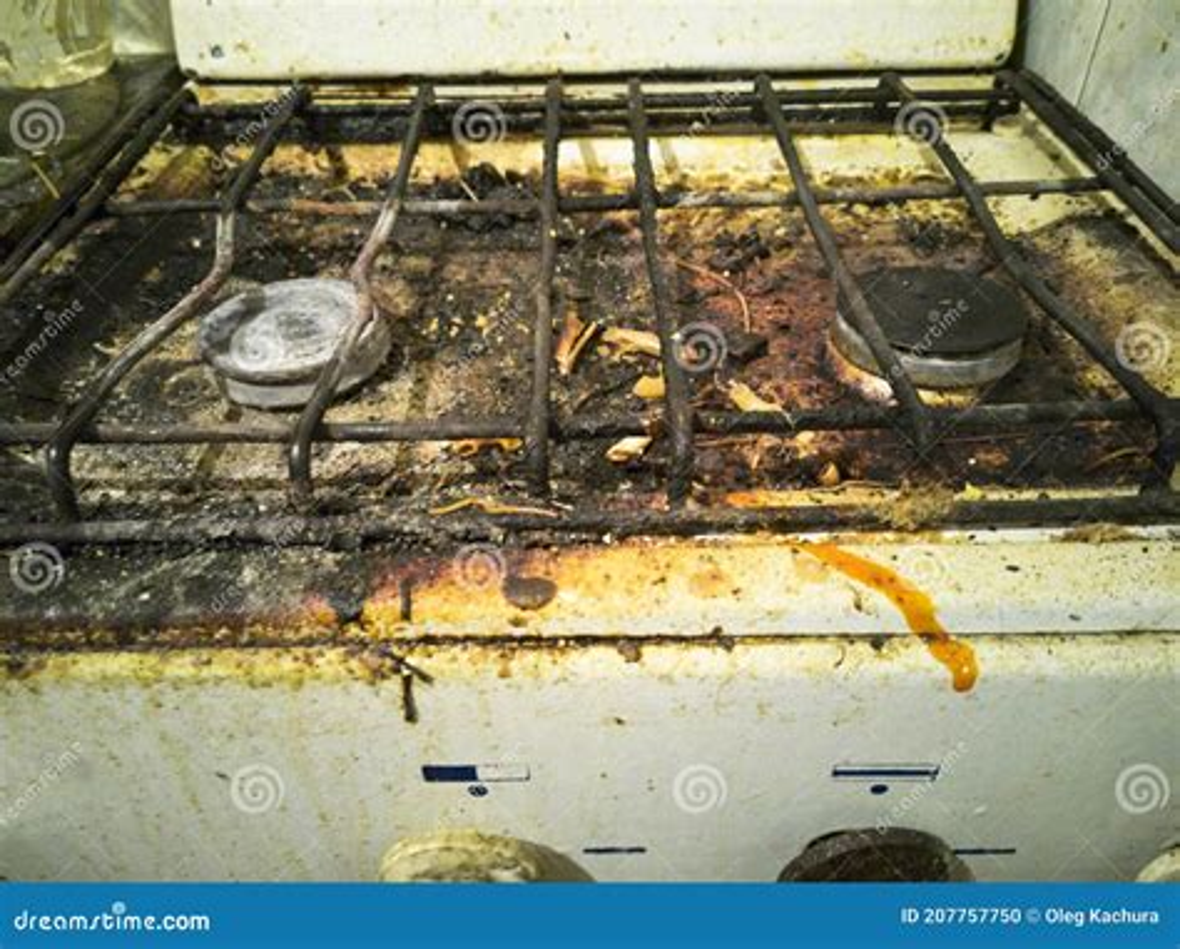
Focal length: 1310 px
Of the grate bar at (626, 200) and the blue marking on stove panel at (474, 773), nearest the camera position is the blue marking on stove panel.
The depth of pixel (987, 68) is 0.689 meters.
From where the picture was taken, the burner cap at (939, 325) is about 0.512 meters away.
The distance between the lens and pixel (272, 795) is 0.455 meters.
Comparing pixel (897, 245) with pixel (947, 765), the nearer to the camera is pixel (947, 765).
